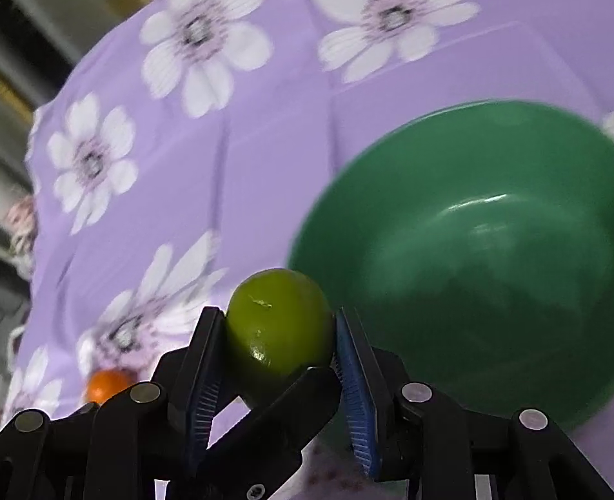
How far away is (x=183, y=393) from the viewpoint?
78mm

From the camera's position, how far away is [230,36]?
0.523m

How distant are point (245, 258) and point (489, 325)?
22.8 centimetres

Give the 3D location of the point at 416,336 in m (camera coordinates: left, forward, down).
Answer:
(-0.070, 0.242, 0.055)

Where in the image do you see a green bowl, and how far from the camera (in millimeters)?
(489,264), 240 millimeters

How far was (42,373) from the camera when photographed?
1.514 ft

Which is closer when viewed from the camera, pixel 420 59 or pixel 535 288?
pixel 535 288

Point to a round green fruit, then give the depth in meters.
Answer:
(279, 325), 0.103 meters

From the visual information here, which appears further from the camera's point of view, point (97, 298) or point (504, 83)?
point (97, 298)

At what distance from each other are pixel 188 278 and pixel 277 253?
0.381 feet

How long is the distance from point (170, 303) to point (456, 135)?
0.968 feet

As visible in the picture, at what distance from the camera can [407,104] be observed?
14.46 inches

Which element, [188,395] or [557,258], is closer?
[188,395]

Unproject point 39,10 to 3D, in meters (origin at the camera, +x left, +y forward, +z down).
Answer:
(0.709, 0.735, -0.624)

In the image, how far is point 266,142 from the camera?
1.537 feet

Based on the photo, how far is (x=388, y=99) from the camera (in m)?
0.387

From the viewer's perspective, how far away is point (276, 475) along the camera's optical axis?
8.4 cm

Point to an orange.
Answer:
(108,385)

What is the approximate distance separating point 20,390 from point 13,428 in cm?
59.1

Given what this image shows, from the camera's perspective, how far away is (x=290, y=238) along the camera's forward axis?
13.72 inches
